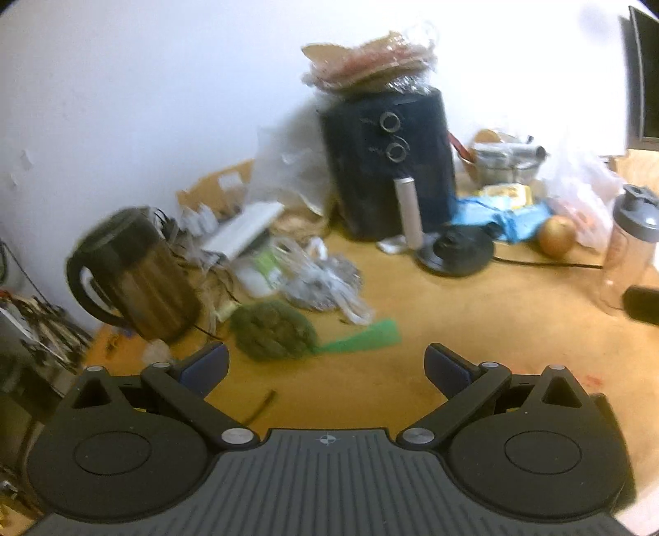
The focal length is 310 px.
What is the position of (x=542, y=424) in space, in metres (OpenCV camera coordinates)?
(0.050, 0.034, 0.052)

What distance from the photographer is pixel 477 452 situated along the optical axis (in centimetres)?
4.9

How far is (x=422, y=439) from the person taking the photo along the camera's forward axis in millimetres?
57

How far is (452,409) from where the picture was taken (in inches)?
2.68

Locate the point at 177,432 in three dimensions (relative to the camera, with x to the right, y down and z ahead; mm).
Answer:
(-33, 34, 54)

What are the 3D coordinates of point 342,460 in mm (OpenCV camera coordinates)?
(3, 35, 51)

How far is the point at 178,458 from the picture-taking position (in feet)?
0.15

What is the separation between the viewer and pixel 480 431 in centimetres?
5.5

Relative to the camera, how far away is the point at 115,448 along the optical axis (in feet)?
0.14

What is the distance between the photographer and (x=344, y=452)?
0.05 metres

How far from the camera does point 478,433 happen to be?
55 millimetres

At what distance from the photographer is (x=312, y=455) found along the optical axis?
0.05 meters
